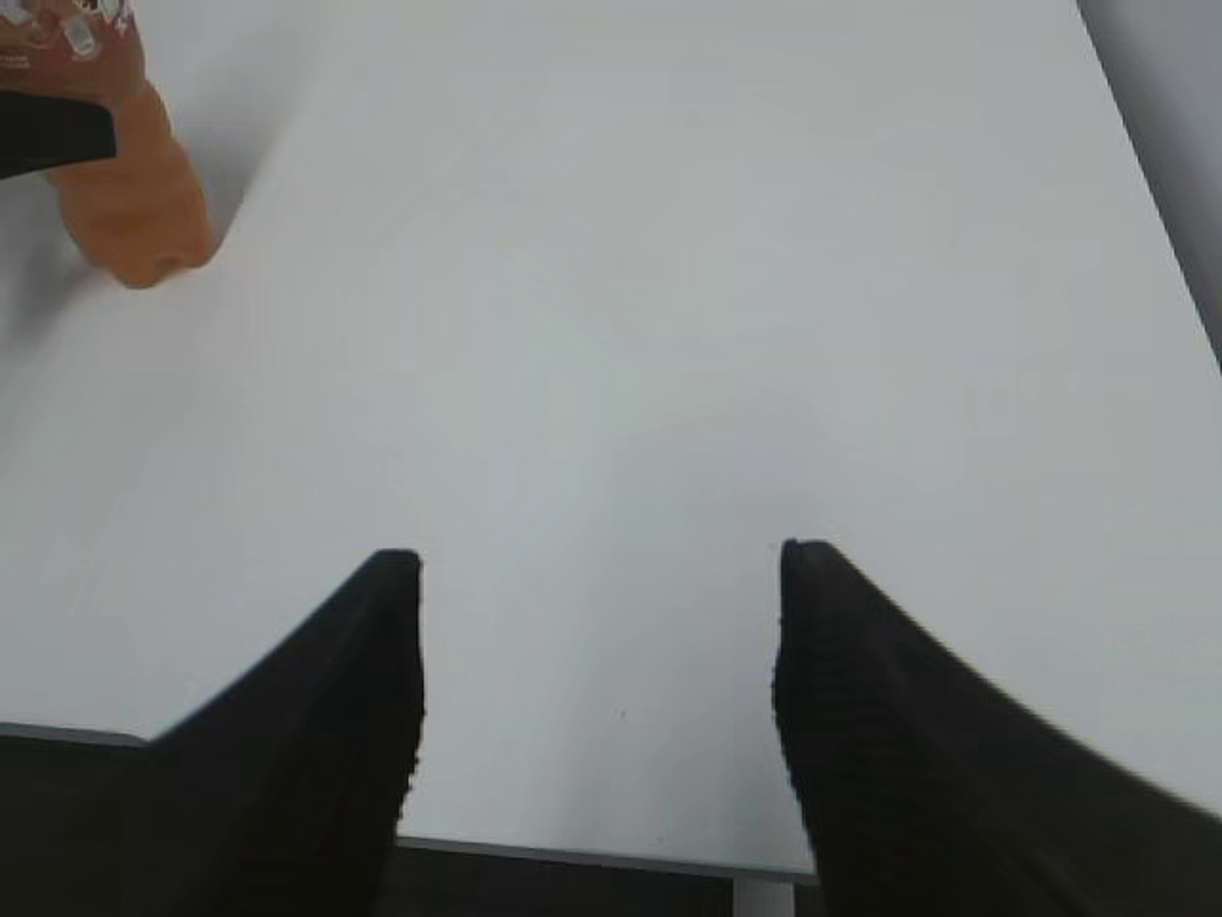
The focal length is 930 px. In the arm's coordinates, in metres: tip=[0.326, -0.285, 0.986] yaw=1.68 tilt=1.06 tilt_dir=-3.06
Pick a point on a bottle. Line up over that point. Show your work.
Bottle: pixel (134, 209)
Going straight down, the gripper lands at: (557, 915)
Gap right in the image ≈ -0.194 m
Gap up in the image ≈ 0.279 m
Image right, in the arm's axes = (cos(yaw), sin(yaw)) = (cos(1.68), sin(1.68)) = (-0.109, 0.994)
Image up, in the arm's axes = (-sin(yaw), cos(yaw)) = (-0.994, -0.109)
Move = gap right * image right + gap up * image up = -0.194 * (-0.109, 0.994) + 0.279 * (-0.994, -0.109) = (-0.256, -0.223) m
Goal = tip + move = (0.326, -0.285) + (-0.256, -0.223) = (0.070, -0.508) m
Distance to move = sqrt((-0.256)^2 + (-0.223)^2) = 0.340 m
Lined up before moving (within 0.02 m)? 0.340 >= 0.02, so no
